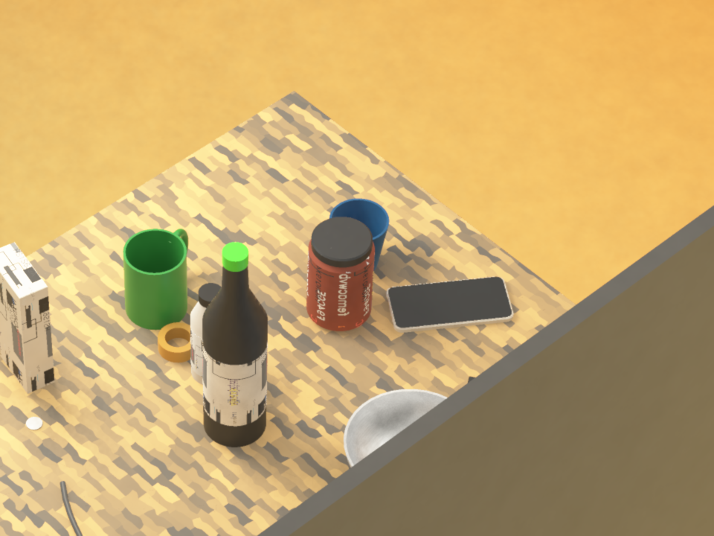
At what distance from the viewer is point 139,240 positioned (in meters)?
3.341

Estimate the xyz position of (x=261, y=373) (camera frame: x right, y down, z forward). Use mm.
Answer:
(-112, 123, 3163)

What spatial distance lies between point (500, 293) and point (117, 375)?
49.6cm

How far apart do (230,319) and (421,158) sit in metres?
1.788

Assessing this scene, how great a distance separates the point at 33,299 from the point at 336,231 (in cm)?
38.8

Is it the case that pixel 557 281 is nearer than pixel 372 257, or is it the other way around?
pixel 372 257

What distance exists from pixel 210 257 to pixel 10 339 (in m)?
0.318

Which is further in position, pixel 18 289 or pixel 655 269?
pixel 18 289

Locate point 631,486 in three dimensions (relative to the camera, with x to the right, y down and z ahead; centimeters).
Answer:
(31.3, 24.8, 307.2)

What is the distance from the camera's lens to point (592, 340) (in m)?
2.770

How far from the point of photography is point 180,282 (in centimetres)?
332.1

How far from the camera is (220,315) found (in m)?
3.092

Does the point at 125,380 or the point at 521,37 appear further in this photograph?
the point at 521,37

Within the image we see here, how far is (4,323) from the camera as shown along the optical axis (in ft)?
10.670

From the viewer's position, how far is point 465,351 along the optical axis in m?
3.354

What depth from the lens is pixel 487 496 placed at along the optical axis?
9.192 feet

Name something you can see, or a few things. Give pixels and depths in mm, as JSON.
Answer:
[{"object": "jar", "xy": [340, 274], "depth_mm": 3285}]

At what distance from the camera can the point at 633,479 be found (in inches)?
120.62
